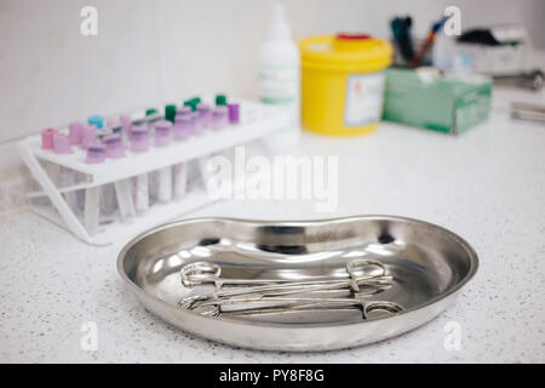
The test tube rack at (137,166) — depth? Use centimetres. 77.9 centimeters
